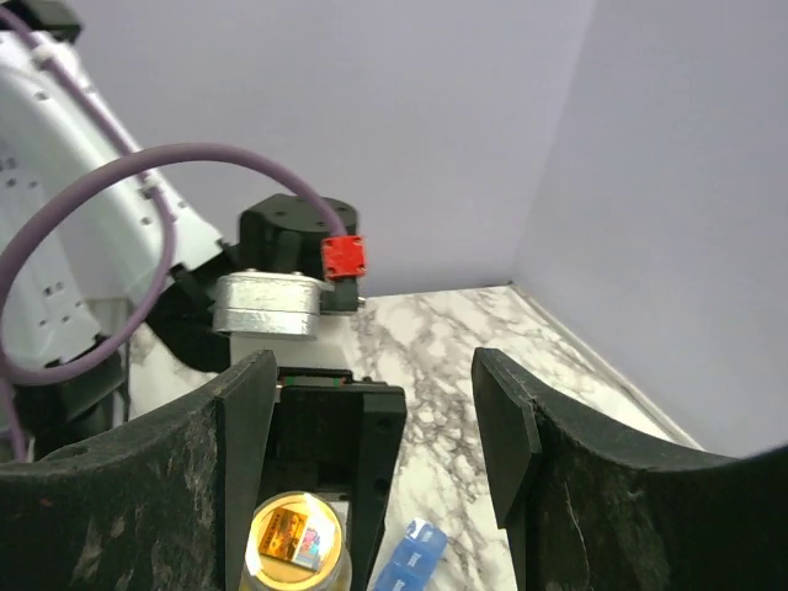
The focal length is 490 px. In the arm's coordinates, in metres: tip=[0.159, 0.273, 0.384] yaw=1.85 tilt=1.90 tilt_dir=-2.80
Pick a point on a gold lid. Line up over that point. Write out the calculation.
Gold lid: at (293, 548)
Spot straight below the gripper: (338, 525)
Error right in the picture ≈ -0.015 m
Error up in the picture ≈ -0.010 m
Picture right, in the arm's axes = (cos(yaw), sin(yaw)) = (cos(1.85), sin(1.85)) = (-0.276, 0.961)
Picture up, in the arm's axes = (-sin(yaw), cos(yaw)) = (-0.961, -0.276)
Move = error right × picture right + error up × picture up = -0.015 × (-0.276, 0.961) + (-0.010) × (-0.961, -0.276) = (0.014, -0.012) m
New position = tip + move = (0.159, 0.273) + (0.014, -0.012) = (0.173, 0.261) m
Length of the move = √(0.014² + (-0.012)²) = 0.018 m
Lined up to begin with (within 0.02 m)? 0.018 < 0.02, so yes
